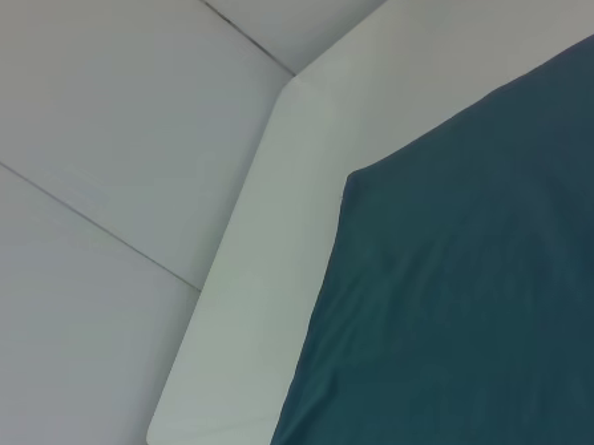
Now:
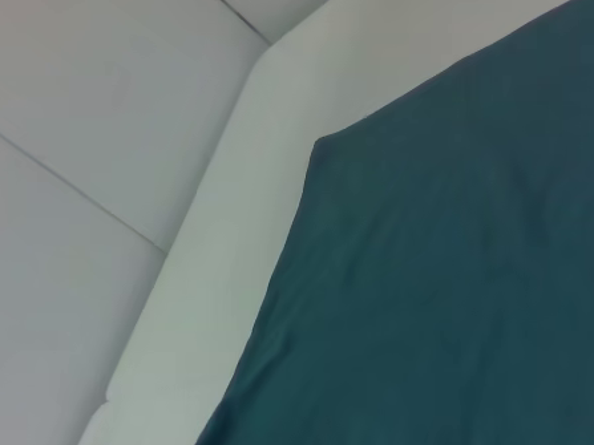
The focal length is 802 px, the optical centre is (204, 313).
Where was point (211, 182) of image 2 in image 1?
[241, 217]
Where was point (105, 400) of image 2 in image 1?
[146, 444]
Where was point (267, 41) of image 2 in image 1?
[291, 72]
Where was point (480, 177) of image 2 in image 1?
[528, 208]
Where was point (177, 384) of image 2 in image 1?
[220, 427]
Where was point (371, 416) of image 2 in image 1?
out of view
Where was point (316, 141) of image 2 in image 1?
[350, 175]
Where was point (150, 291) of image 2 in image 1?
[185, 330]
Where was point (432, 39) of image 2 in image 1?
[463, 66]
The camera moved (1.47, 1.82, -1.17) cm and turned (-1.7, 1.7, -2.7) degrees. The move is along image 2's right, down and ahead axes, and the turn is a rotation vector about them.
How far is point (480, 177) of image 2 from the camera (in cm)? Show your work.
In image 1: (528, 208)
Lens distortion: small
Corrected for the turn = (528, 208) rotated by (1.7, -1.7, 2.7) degrees = (507, 200)
Parallax in x = 507 − 480 = 27 px
Pixels from centre = 507 − 204 = 303 px
Depth = (focal length × move right − pixels from centre × move ahead) ÷ parallax = (802 × 1.47 − 303 × (-1.17)) ÷ 27 = (1178.94 − (-354.51)) ÷ 27 = 1533.45 ÷ 27 = 56.8 cm
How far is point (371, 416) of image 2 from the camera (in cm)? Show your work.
In image 1: out of view, so can't triangulate
Estimated depth ≈ 52.5 cm
